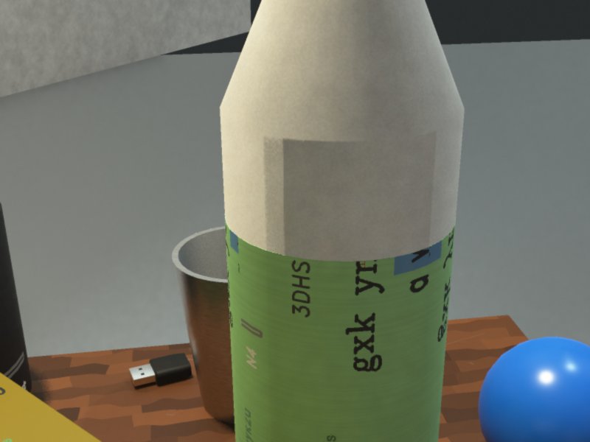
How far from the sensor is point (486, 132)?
3.075m

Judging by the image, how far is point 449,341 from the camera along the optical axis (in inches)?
18.07

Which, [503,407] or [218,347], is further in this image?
[218,347]

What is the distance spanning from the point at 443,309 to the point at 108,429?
0.697ft

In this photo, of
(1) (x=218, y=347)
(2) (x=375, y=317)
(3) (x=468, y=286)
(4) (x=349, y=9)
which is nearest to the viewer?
(4) (x=349, y=9)

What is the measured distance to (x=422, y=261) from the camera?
229mm

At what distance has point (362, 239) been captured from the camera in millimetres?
218

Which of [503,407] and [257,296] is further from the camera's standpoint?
[503,407]

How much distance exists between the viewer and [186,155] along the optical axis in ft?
9.334

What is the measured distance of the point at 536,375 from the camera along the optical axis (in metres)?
0.321

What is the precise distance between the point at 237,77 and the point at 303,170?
0.038 meters

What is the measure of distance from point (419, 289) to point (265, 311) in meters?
0.047

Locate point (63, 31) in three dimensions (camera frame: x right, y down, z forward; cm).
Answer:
(-119.6, -97.9, 395.1)

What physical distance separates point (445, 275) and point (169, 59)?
14.614ft

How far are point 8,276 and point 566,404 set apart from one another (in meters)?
0.262

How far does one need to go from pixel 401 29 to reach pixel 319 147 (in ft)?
0.130

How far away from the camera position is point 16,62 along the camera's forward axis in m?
3.736

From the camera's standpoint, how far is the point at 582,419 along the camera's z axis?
1.013 ft

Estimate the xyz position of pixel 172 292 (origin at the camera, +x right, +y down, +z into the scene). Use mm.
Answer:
(-298, 173, 1861)

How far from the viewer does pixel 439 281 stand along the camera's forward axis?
0.239m

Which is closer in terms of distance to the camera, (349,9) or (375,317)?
(349,9)

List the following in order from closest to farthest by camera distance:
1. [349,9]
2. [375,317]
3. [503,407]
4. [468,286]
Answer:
[349,9] < [375,317] < [503,407] < [468,286]

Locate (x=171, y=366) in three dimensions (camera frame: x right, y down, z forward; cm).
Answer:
(-6.8, 8.0, 42.2)
